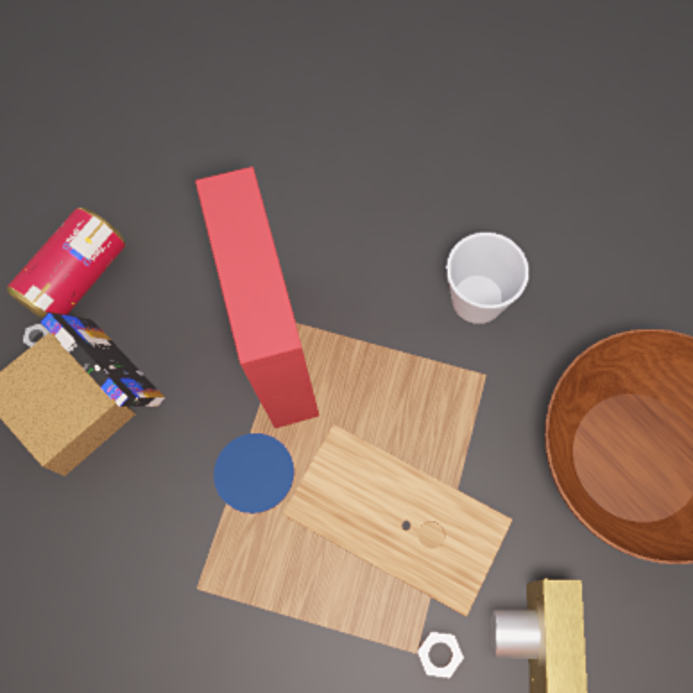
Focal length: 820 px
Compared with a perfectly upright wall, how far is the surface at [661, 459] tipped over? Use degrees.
~90 degrees.
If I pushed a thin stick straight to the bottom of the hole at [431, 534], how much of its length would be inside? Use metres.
~0.009 m.
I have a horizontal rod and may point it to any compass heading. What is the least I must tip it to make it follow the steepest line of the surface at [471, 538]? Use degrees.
~0 degrees.
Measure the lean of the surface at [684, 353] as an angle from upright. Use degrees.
~21 degrees.
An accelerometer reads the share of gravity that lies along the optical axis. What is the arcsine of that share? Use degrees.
~72 degrees.
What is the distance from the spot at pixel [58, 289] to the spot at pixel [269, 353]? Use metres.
~0.345 m.
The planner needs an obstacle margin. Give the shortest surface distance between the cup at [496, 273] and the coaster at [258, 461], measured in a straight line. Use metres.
~0.243 m.
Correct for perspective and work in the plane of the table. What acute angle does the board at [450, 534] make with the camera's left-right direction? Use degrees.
~29 degrees.
